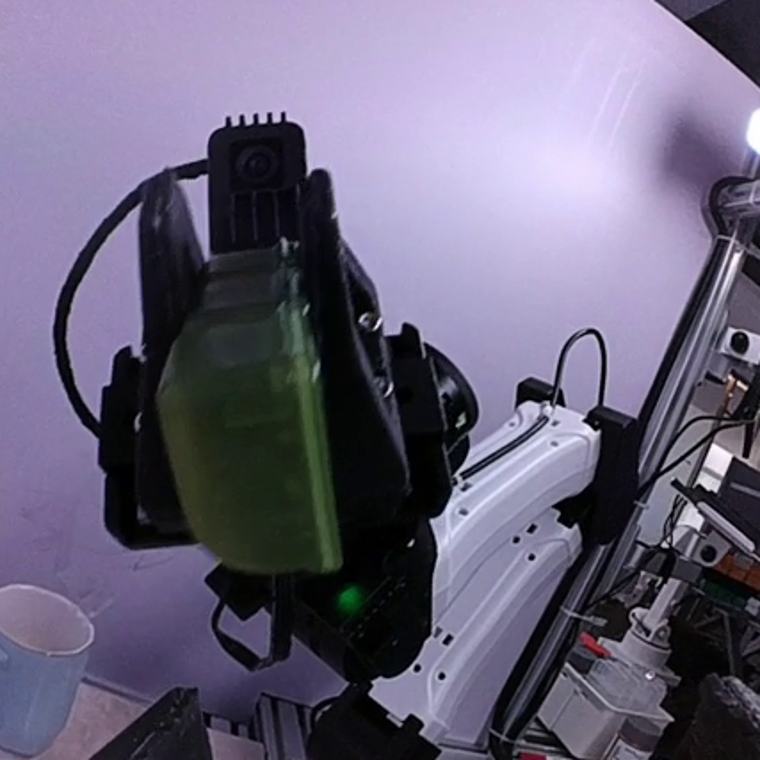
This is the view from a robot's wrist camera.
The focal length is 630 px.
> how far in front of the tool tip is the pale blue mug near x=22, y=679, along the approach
151 mm
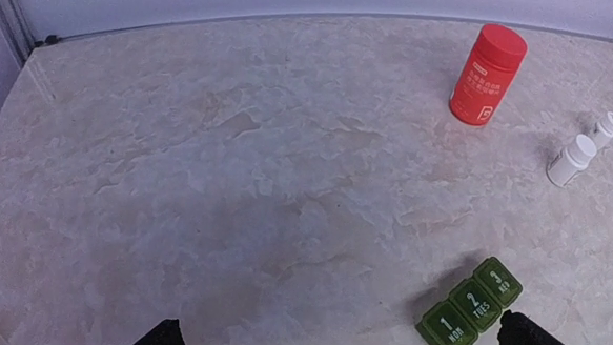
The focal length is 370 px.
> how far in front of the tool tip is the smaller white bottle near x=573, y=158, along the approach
234 mm
